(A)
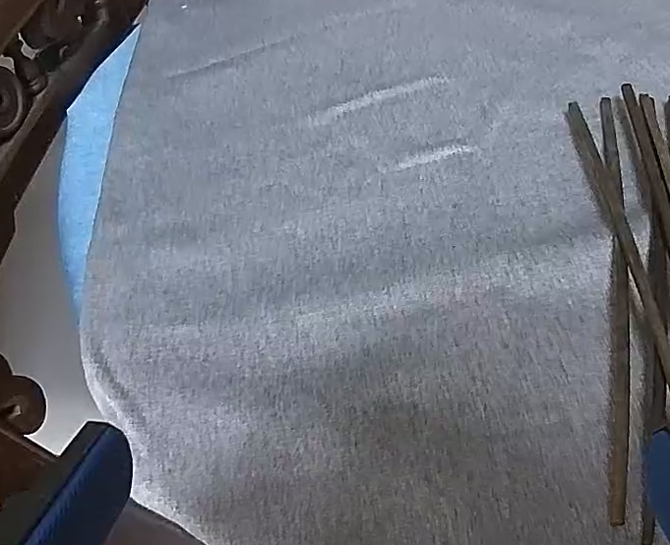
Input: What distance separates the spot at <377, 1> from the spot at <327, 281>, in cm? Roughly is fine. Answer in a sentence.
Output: The straight-line distance between the spot at <377, 1> and the spot at <327, 281> is 28 centimetres.
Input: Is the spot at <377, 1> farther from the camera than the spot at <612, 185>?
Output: yes
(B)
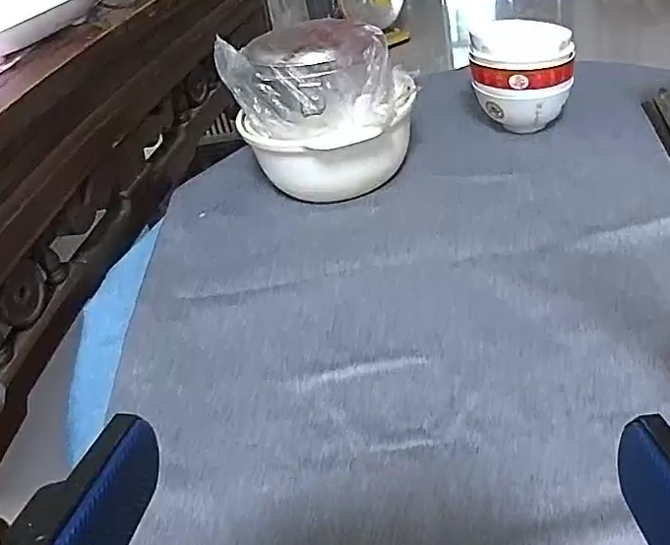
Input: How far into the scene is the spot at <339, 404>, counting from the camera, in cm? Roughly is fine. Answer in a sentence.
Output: The estimated depth of the spot at <339, 404> from the camera is 41 centimetres.
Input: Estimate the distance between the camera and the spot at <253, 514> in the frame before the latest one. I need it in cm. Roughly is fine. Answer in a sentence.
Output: The camera is separated from the spot at <253, 514> in the frame before the latest one by 23 centimetres.
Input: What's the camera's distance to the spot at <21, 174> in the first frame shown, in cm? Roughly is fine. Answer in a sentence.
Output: The depth of the spot at <21, 174> in the first frame shown is 44 centimetres.
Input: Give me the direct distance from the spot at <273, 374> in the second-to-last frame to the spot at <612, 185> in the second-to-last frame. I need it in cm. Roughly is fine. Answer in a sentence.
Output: The distance separating the spot at <273, 374> in the second-to-last frame and the spot at <612, 185> in the second-to-last frame is roughly 19 centimetres.
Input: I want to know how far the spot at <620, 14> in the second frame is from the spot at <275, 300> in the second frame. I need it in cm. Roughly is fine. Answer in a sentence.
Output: The Euclidean distance from the spot at <620, 14> in the second frame to the spot at <275, 300> in the second frame measures 299 centimetres.
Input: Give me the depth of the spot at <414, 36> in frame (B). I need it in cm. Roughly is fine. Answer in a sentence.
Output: The camera's distance to the spot at <414, 36> in frame (B) comes out to 274 centimetres.
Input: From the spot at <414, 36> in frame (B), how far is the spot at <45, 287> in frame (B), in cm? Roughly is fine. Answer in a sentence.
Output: The real-world distance between the spot at <414, 36> in frame (B) and the spot at <45, 287> in frame (B) is approximately 258 centimetres.
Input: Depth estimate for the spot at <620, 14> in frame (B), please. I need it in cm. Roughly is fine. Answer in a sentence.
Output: The distance from the camera to the spot at <620, 14> in frame (B) is 268 centimetres.
